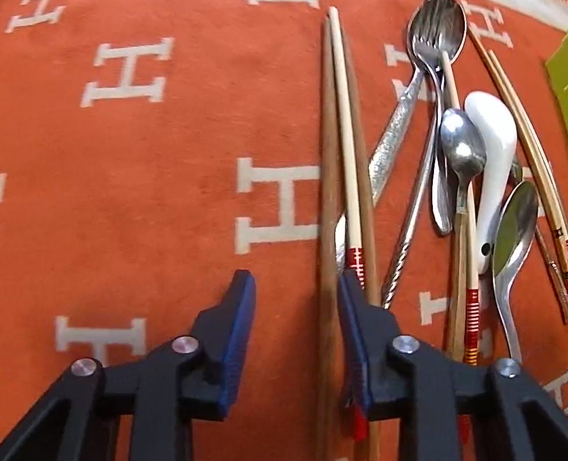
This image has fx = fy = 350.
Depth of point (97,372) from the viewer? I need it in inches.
The camera is 2.8 inches from point (97,372).
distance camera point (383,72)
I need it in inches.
It's about 7.1 inches away.
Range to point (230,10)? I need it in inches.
Point (230,10) sits about 6.8 inches away.
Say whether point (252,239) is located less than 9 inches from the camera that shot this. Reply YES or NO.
YES
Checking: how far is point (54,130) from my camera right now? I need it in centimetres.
I'd say 14.6 centimetres.
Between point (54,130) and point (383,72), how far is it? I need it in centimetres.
Looks like 18.7 centimetres.
